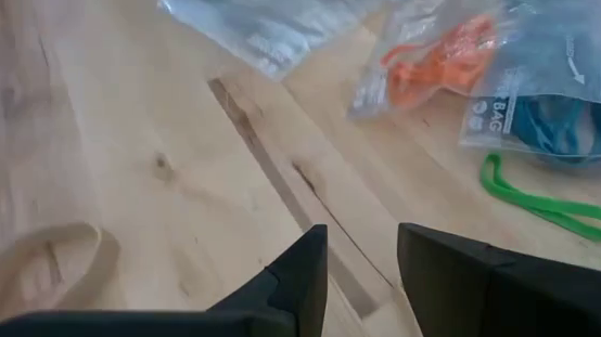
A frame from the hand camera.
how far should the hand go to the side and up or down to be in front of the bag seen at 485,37 Adjust 91 mm right and 61 mm up.
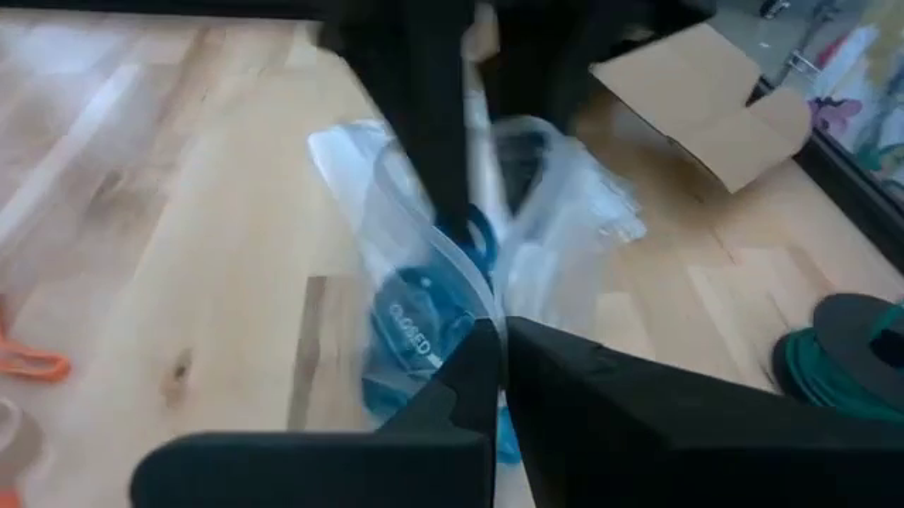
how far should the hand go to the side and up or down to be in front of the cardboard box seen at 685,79 Adjust 161 mm right and 60 mm up.
